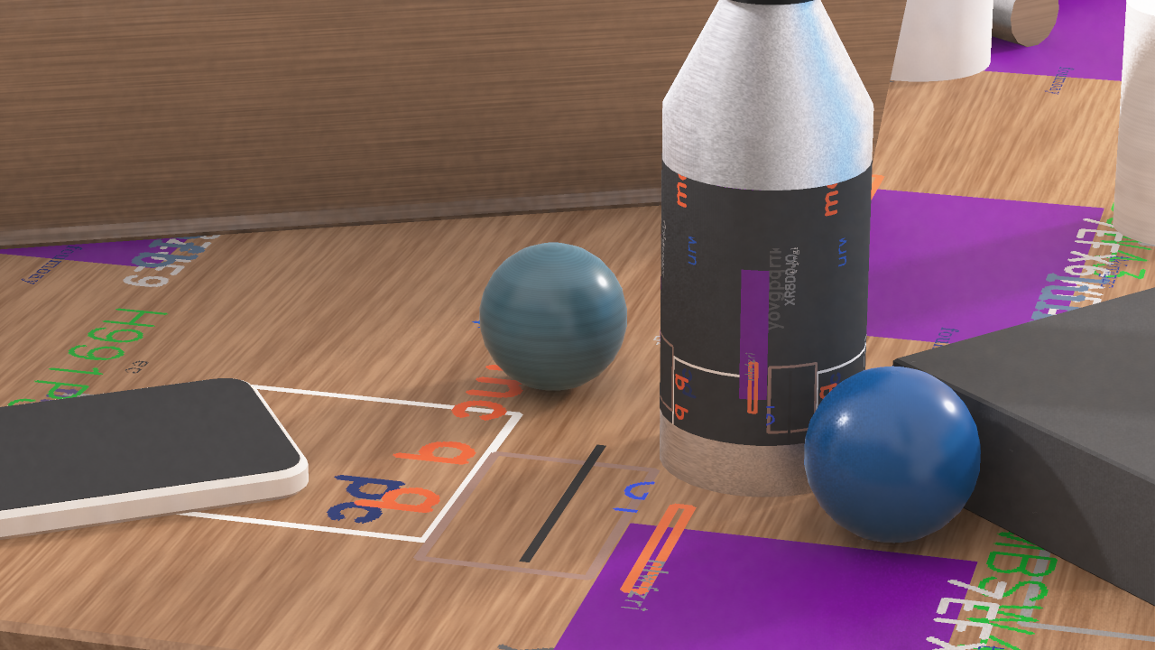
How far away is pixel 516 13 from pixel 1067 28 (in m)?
0.352

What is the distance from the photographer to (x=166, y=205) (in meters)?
1.048

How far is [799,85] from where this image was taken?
830mm

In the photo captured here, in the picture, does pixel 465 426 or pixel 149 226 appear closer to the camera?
pixel 465 426

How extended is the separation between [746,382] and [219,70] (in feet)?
0.791

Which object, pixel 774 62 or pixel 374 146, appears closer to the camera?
pixel 774 62

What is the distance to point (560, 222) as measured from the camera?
3.516 ft

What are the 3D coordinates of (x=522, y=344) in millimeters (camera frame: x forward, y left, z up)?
(912, 15, -5)

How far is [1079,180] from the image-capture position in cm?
111.2

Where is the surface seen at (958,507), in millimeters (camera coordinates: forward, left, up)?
(824, -98, -47)

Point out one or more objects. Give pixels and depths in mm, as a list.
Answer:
- ball [891, 454]: 810 mm

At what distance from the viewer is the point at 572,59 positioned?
1032 millimetres

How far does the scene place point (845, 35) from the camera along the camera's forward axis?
104.6 centimetres

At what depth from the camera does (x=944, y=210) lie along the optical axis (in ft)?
3.551

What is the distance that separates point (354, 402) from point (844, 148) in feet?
0.574

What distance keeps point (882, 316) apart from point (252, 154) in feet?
0.692

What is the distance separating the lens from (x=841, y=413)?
0.819 metres

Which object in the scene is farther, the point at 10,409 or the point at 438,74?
the point at 438,74
